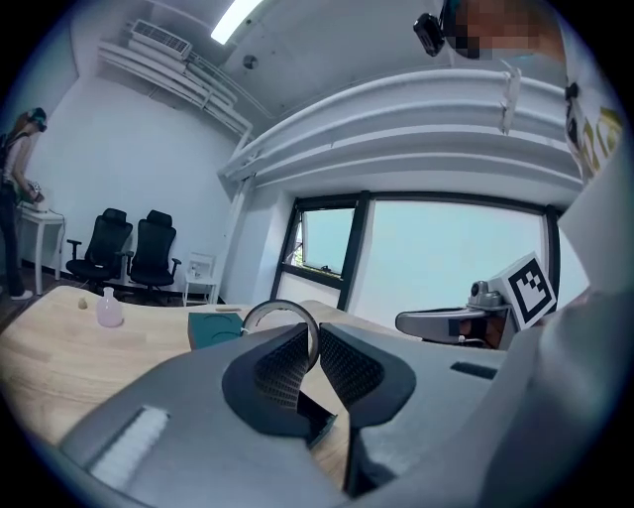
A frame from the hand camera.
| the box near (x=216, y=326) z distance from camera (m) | 0.3 |
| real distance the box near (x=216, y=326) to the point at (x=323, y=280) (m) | 1.2 |
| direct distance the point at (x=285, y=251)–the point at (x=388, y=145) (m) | 1.6 |
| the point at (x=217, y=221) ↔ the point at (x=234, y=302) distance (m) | 1.3 |
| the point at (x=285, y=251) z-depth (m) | 1.9 |
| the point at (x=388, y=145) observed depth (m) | 1.0 |
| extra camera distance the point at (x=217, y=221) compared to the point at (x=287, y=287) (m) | 0.3 |
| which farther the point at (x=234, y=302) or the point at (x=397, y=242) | point at (x=234, y=302) |
